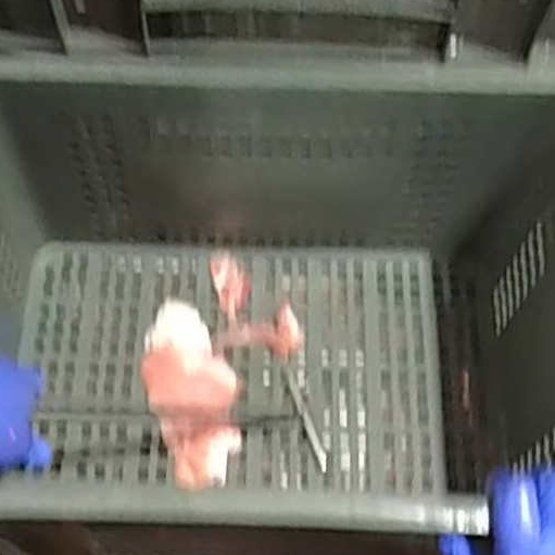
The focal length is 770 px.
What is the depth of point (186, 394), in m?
0.72
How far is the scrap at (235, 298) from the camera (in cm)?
78.6
